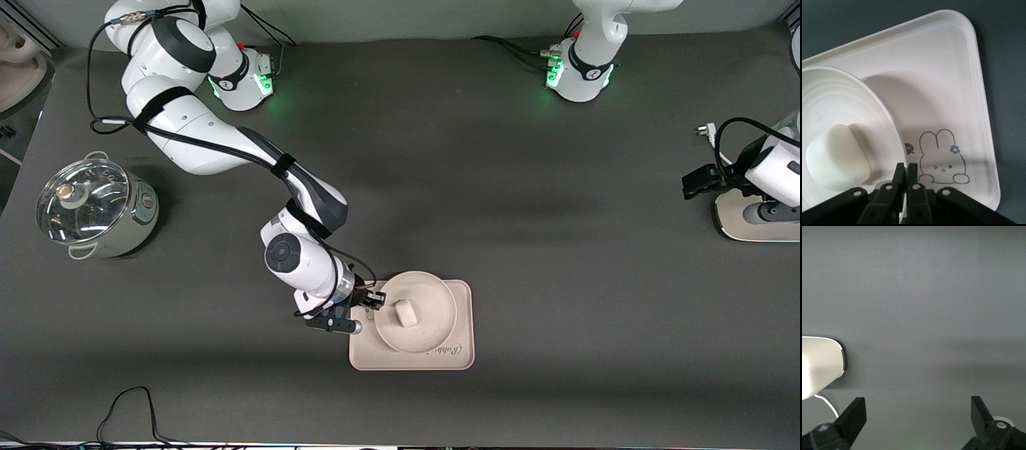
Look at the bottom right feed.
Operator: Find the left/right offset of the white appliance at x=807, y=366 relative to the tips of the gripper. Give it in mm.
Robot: left 279 millimeters
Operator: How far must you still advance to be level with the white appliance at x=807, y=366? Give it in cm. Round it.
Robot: 26 centimeters
